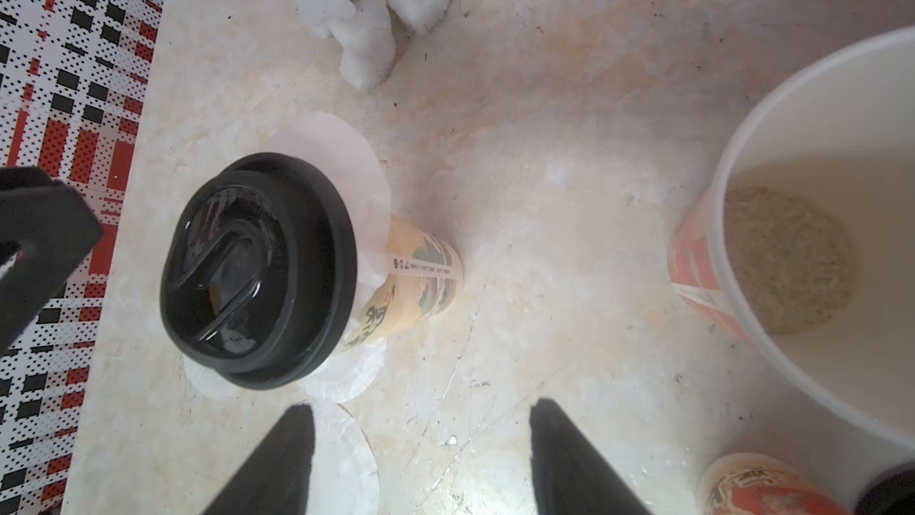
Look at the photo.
**Question:** With x growing to the right, is centre_x minus the lid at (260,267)'s x less than zero?
**Answer:** no

**Question:** Suppose the lid is slid to the left in the camera's view while the gripper stays still. Relative to the gripper, is the lid moving away from it or toward it?
**Answer:** away from it

